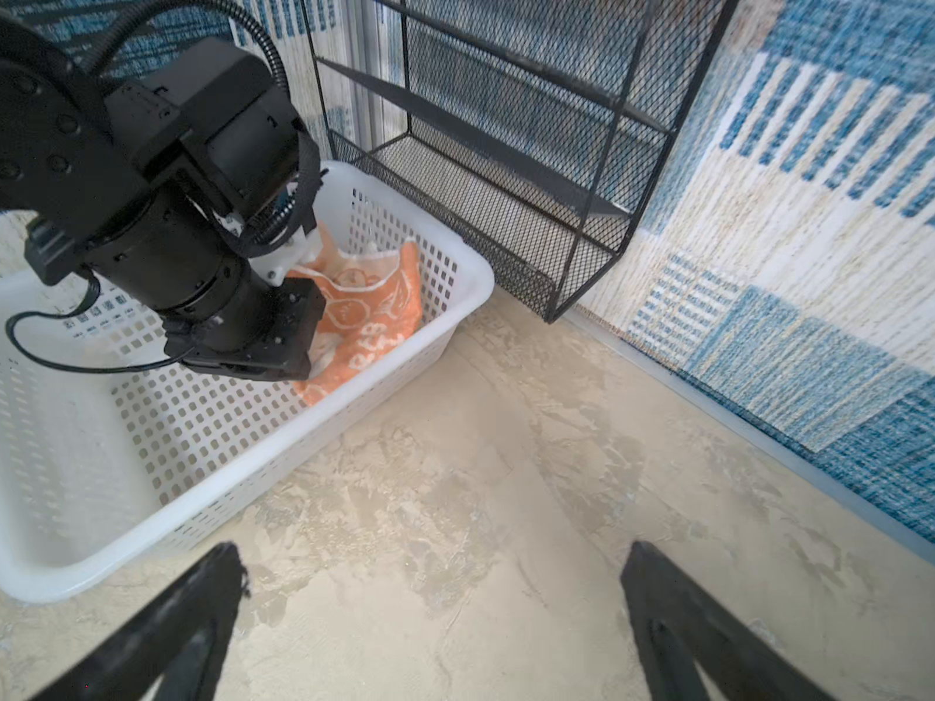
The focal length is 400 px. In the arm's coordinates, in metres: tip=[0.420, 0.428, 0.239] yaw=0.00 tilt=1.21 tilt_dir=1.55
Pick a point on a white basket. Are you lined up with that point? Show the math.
White basket: at (61, 485)
Going straight down, the gripper lands at: (415, 670)
Error right in the image ~ -0.230 m
Error up in the image ~ 0.085 m
Image right, in the arm's axes = (cos(yaw), sin(yaw)) = (cos(0.00), sin(0.00)) = (1.000, 0.000)
Image up, in the arm's axes = (-sin(yaw), cos(yaw)) = (0.000, 1.000)
Move = error right * image right + error up * image up = -0.230 * (1.000, 0.000) + 0.085 * (0.000, 1.000) = (-0.230, 0.085) m
Target = tip + move = (0.420, 0.428) + (-0.230, 0.085) = (0.190, 0.513) m
Length of the move = sqrt((-0.230)**2 + 0.085**2) = 0.245 m
Lined up (within 0.02 m)? 0.245 >= 0.02, so no
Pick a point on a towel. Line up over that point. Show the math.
Towel: at (376, 304)
Going straight down, the gripper lands at: (415, 670)
Error right in the image ~ -0.046 m
Error up in the image ~ 0.281 m
Image right, in the arm's axes = (cos(yaw), sin(yaw)) = (cos(0.00), sin(0.00)) = (1.000, 0.000)
Image up, in the arm's axes = (-sin(yaw), cos(yaw)) = (0.000, 1.000)
Move = error right * image right + error up * image up = -0.046 * (1.000, 0.000) + 0.281 * (0.000, 1.000) = (-0.046, 0.281) m
Target = tip + move = (0.420, 0.428) + (-0.046, 0.281) = (0.374, 0.709) m
Length of the move = sqrt((-0.046)**2 + 0.281**2) = 0.285 m
Lined up before the move (within 0.02 m)? 0.285 >= 0.02, so no
